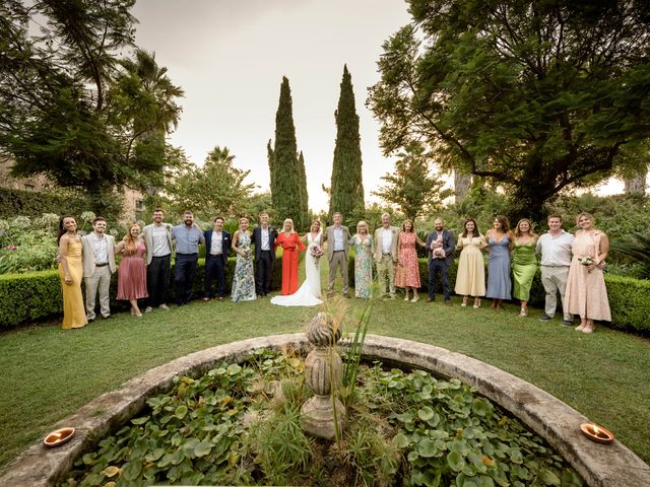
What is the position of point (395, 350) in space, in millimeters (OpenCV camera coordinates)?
(711, 1080, 2963)

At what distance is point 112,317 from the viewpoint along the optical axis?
5.58 m

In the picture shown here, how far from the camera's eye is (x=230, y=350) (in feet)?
9.96

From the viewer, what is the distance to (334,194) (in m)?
21.1

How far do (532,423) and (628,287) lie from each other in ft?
14.0

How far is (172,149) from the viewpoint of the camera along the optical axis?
16.8 metres

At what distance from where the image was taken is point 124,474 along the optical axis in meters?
1.66

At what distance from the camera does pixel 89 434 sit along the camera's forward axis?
1871 millimetres

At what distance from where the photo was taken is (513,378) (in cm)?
245

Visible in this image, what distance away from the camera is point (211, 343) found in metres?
4.19

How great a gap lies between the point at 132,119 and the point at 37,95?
363 centimetres

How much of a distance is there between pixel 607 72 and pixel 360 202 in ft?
44.6

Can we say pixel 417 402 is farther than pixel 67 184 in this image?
No

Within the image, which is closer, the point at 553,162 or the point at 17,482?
the point at 17,482

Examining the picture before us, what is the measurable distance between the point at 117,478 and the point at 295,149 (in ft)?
68.8

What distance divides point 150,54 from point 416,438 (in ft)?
81.5

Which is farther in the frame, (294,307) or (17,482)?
(294,307)

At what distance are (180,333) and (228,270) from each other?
3080mm

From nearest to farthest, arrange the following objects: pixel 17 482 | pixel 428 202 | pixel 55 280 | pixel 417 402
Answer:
pixel 17 482
pixel 417 402
pixel 55 280
pixel 428 202

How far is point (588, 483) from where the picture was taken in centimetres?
155

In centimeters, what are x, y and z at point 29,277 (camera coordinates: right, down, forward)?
(-519, 60, 518)

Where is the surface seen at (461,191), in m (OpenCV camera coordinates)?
(8.01, -3.07, 17.23)

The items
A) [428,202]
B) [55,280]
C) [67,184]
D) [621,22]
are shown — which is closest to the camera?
[55,280]
